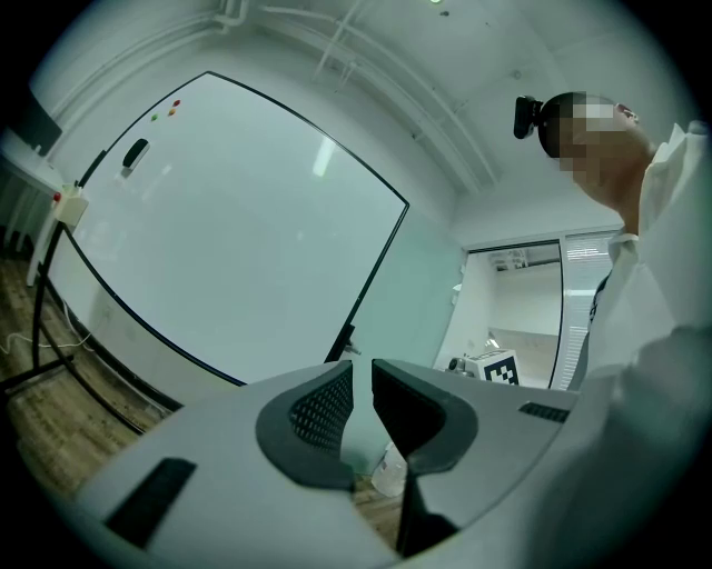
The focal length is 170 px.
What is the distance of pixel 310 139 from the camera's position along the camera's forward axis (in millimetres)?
506

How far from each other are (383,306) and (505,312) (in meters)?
2.77

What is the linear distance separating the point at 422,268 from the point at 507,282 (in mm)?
2620

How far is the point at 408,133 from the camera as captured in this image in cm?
169.3

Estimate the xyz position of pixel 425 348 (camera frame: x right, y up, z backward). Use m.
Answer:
(0.573, -0.567, -1.336)

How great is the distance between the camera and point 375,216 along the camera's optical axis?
626 millimetres

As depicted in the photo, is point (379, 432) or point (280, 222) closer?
point (280, 222)

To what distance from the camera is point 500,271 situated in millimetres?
2792

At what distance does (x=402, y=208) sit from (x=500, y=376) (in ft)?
2.28

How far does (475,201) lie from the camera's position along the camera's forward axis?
1.78 meters

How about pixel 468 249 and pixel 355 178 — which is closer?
pixel 355 178

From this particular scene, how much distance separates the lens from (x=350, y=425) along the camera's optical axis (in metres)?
1.07

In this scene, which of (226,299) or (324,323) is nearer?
(226,299)

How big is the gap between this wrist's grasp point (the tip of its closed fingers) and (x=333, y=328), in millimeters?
449

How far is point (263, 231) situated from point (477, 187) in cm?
254.3

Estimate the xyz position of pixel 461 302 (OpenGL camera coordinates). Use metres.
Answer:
(0.981, -0.194, -1.463)

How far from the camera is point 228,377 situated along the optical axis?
1.245 feet

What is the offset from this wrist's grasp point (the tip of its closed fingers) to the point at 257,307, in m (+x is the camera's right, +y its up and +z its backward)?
(-0.296, -0.017, -0.324)

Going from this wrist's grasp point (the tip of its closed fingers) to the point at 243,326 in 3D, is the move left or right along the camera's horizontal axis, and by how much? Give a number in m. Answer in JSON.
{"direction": "left", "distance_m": 0.335}

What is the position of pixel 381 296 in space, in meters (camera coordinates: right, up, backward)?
(0.161, -0.098, -1.204)

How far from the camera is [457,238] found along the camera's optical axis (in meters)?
1.75

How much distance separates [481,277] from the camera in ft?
7.75

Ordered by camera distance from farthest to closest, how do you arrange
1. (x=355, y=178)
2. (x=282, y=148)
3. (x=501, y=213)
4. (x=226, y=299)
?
(x=501, y=213)
(x=355, y=178)
(x=282, y=148)
(x=226, y=299)

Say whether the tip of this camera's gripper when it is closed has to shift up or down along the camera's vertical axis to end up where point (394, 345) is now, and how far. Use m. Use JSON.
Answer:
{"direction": "down", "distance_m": 0.430}

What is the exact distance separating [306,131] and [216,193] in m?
0.40

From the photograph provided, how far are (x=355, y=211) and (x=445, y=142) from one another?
1951 millimetres

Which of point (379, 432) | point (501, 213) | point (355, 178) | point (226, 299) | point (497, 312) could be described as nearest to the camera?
point (226, 299)
